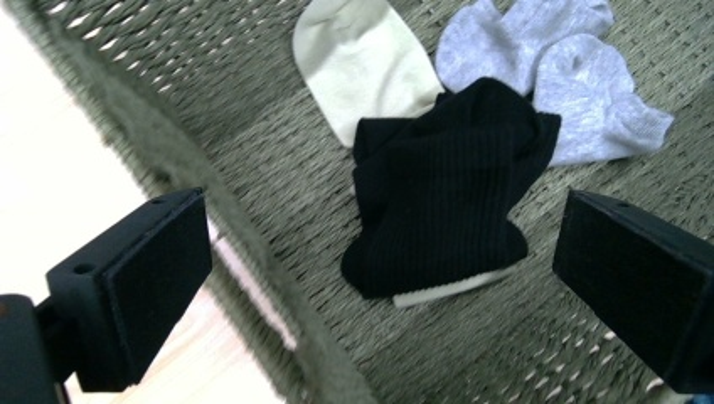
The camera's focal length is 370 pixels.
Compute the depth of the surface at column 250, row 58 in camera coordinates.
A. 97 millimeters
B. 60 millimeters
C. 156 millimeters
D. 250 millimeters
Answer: D
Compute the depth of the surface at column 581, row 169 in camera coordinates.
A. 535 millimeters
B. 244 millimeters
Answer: B
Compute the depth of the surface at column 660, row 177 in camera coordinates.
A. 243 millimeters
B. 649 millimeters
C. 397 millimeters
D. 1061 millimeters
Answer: A
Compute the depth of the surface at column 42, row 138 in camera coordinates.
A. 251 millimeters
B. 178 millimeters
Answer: A
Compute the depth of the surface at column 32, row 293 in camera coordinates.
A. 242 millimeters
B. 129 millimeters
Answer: A
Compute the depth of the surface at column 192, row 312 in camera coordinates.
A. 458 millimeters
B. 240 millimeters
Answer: B
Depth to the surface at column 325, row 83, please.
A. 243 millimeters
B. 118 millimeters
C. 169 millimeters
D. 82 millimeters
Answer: A
